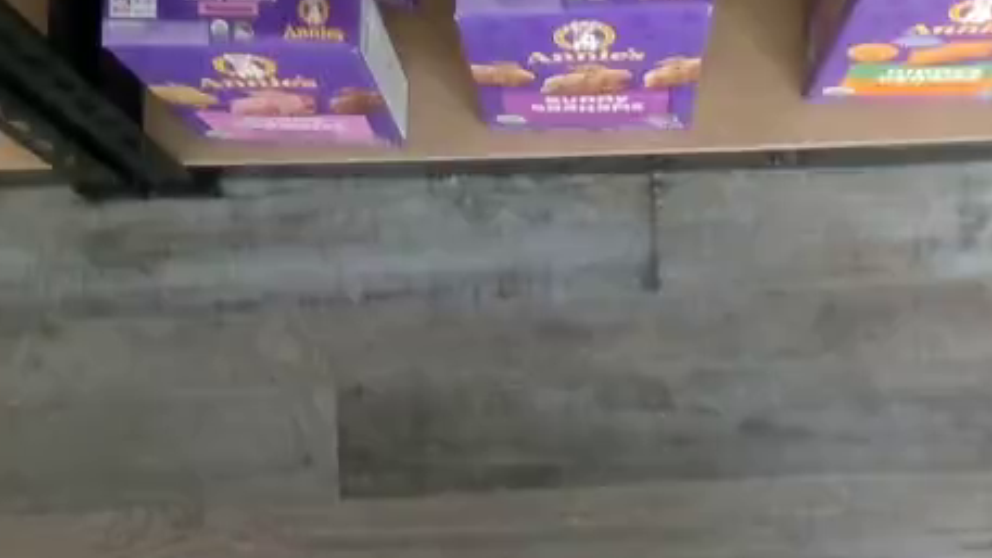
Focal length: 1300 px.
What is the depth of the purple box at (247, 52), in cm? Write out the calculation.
Actual size ≈ 16.6 cm
Endpoints: (106, 49), (395, 57)
Size in the image = √((395 - 106)² + (57 - 49)²) = 289 px
Depth = focal length · actual size / size in the image = 1300 · 16.6 / 289 = 74.7 cm
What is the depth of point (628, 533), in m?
0.952
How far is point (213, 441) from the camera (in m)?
0.965
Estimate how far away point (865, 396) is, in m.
0.954
